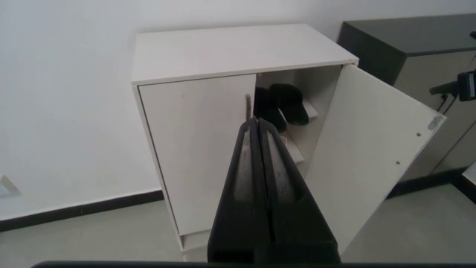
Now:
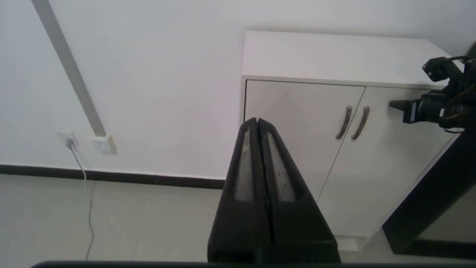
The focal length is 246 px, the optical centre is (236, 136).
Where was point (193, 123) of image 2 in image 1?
[105, 140]
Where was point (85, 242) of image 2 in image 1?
out of view
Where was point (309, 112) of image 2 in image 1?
[211, 107]
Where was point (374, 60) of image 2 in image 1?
[263, 48]
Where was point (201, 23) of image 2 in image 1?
[83, 31]
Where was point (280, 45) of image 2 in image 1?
[172, 45]
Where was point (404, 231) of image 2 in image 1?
hidden
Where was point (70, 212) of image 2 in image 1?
out of view
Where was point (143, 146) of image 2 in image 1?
[53, 177]
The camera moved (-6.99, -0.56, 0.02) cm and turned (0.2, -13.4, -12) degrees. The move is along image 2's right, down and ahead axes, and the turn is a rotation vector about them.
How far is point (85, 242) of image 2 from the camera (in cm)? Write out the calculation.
Same point in image 1: out of view, so can't triangulate
Depth ≈ 94.5 cm
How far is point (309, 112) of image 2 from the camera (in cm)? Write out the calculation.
Same point in image 1: (211, 107)
Lens distortion: small
With the camera's turn undone = (211, 107) rotated by (-0.2, 13.4, 12) degrees = (275, 109)
Shift in x = 275 - 309 = -34 px
Pixels from centre = 275 - 236 = 39 px
Depth = (focal length * move right - pixels from centre * move ahead) / shift = (246 * (-6.99) - 39 * 0.02) / (-34) = (-1719.54 - 0.78) / (-34) = -1720.32 / (-34) = 50.6 cm
